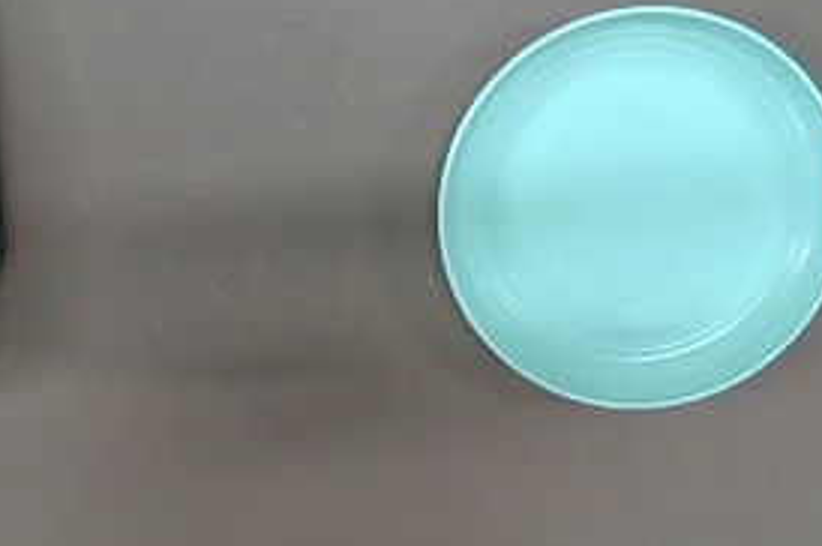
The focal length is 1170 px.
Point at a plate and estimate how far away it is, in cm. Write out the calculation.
Location: (649, 172)
Edges: (645, 7), (645, 406)
Size in the image = 406 − 7 = 399 px
Actual size ≈ 19.9 cm
Depth = focal length × actual size / size in the image = 1170 × 19.9 / 399 = 58.4 cm
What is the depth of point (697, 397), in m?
0.584
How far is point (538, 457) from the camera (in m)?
0.611
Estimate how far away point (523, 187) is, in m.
0.575
